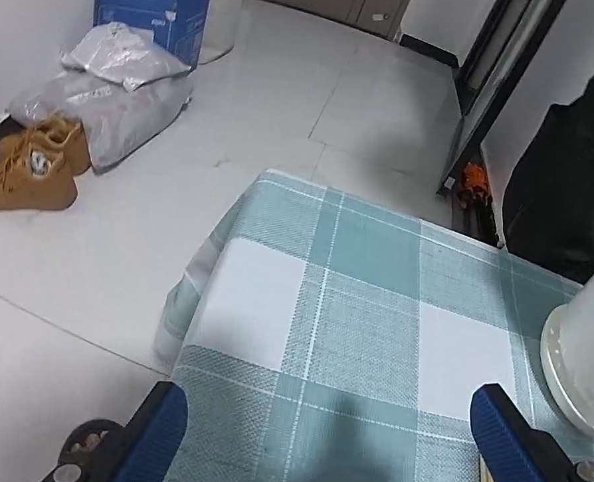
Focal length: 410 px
[request] Along the viewing direction, how far away is the point at (x=259, y=168)? Tell me briefly.
[reply] 0.997 m, roughly.
[request] For this image, determine the depth of the point at (x=330, y=390). Tell me briefly.
[reply] Depth: 0.186 m.
[request] Measure how far the point at (x=426, y=396) and the point at (x=259, y=168) are from each other. Tell me briefly.
[reply] I'd say 0.856 m.
[request] What distance separates the point at (x=90, y=374) from the point at (x=330, y=390)? Tell me briefly.
[reply] Roughly 0.516 m.
[request] how far away is the point at (x=432, y=425) from the point at (x=68, y=382)
Tell me briefly.
[reply] Best guess: 0.560 m.
